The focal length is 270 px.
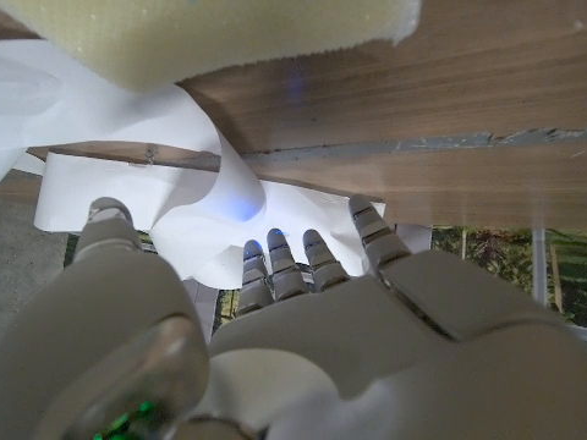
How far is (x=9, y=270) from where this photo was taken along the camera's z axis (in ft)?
1.836

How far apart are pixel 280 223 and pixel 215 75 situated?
157 mm

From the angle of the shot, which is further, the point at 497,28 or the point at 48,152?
the point at 48,152

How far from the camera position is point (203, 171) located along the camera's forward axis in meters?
0.246

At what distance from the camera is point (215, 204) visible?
186 mm

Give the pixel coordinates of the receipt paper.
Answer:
(201, 220)

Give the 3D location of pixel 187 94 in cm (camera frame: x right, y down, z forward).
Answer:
(-5.4, -5.9, 13.3)

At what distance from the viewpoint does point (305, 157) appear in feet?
0.697

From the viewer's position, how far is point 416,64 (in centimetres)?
11.7

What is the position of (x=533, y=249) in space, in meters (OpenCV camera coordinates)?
(0.294, 0.035, 0.385)

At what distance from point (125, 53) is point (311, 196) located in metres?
0.204

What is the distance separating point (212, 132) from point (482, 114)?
0.141 meters

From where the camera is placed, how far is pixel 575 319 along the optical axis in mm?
355

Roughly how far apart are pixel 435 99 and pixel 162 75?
0.398ft

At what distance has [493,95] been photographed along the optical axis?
0.444 feet

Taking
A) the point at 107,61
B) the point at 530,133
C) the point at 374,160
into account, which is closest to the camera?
the point at 107,61

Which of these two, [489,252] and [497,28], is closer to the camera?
[497,28]

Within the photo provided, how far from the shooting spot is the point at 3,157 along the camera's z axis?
0.491 feet
